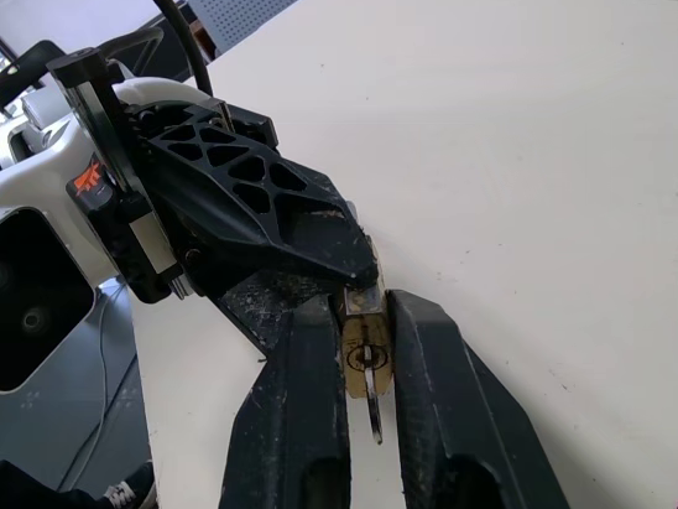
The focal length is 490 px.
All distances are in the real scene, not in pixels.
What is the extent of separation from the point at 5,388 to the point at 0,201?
0.051 meters

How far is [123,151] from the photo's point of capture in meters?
0.118

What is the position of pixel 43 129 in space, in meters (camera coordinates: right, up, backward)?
(-0.105, 0.045, -0.168)

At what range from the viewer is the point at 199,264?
141 mm

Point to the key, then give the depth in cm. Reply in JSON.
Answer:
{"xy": [368, 370], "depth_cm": 9.2}

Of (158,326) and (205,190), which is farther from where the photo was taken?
(158,326)

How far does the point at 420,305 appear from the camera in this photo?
0.090 m

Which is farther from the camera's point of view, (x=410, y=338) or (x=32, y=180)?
(x=32, y=180)

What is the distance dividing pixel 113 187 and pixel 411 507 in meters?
0.105

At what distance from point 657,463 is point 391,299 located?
0.365ft

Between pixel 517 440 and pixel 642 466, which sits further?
pixel 642 466

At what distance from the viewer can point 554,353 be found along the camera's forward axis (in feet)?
0.600

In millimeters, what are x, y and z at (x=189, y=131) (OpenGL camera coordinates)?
(-39, 32, -126)

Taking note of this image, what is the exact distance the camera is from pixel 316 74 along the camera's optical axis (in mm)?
458

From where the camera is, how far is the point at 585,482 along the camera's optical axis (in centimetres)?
15.1

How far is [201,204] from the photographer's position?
4.33 inches

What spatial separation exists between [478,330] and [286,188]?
124 mm

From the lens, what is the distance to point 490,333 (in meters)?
0.199
